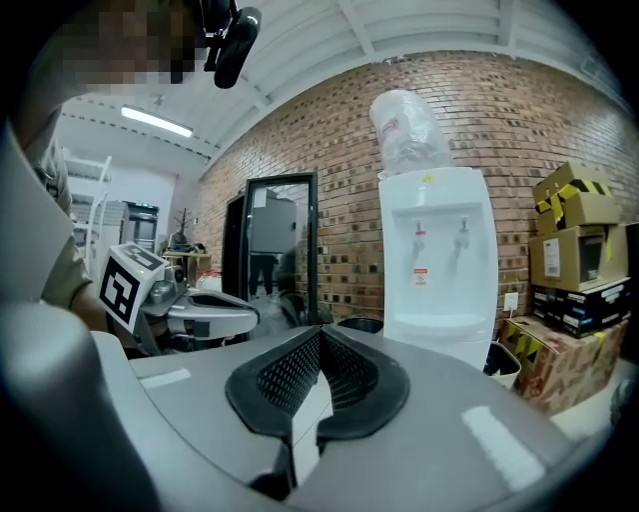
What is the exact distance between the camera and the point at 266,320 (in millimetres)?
667

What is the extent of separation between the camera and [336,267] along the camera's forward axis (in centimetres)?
90.3

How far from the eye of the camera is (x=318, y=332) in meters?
0.100

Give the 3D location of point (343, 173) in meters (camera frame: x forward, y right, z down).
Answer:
(0.911, 0.142, -0.517)

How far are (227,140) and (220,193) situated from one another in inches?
44.56

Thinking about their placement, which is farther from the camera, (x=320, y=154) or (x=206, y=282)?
(x=206, y=282)

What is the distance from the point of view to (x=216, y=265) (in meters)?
1.767

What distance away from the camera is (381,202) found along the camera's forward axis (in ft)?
1.281

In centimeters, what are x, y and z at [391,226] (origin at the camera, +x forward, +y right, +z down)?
(37.7, 18.6, -7.0)

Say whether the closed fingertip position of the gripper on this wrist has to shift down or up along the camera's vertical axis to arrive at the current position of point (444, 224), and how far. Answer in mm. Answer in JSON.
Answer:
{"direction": "up", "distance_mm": 127}

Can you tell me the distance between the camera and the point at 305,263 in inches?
26.09

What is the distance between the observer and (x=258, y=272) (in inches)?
27.23

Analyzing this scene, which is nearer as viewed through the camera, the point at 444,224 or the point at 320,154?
the point at 444,224

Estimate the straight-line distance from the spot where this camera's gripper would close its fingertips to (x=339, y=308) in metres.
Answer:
0.831

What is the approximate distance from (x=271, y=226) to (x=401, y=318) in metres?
0.659

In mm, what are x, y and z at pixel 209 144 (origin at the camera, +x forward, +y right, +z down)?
(2173, -2242, -2146)

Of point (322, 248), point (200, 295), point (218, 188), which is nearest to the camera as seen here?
point (200, 295)

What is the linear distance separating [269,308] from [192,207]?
3.362 meters

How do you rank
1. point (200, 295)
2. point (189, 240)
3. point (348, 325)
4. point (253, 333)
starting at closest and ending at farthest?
1. point (200, 295)
2. point (253, 333)
3. point (348, 325)
4. point (189, 240)

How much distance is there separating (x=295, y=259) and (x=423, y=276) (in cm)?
52.4

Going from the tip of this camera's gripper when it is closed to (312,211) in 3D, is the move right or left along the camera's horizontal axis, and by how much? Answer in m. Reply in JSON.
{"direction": "left", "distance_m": 0.039}

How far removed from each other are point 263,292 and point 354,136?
1141 mm

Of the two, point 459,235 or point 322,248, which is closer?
point 459,235

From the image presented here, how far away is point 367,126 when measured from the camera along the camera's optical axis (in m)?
0.834

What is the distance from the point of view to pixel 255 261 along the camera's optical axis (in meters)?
0.692

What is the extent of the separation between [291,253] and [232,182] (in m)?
1.708

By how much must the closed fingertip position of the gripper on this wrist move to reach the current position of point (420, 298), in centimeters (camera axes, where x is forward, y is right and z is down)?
(24.4, 27.0, 6.9)
